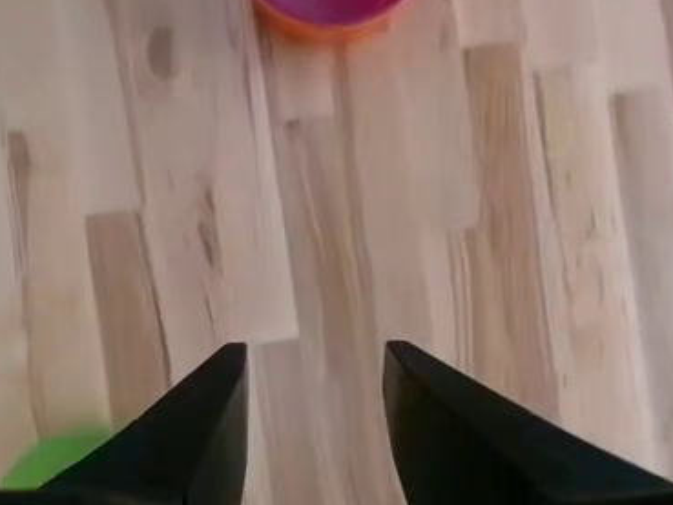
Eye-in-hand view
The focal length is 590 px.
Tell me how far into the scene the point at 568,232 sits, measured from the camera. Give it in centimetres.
Around 42 cm.

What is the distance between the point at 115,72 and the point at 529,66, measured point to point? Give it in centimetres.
Around 28 cm, point to point.

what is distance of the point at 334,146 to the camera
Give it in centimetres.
It's 40 cm away.

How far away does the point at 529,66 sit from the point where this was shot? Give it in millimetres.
That's 420 mm.

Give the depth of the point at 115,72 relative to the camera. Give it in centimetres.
Somewhere near 39 cm.

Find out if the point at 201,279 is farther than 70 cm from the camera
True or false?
False

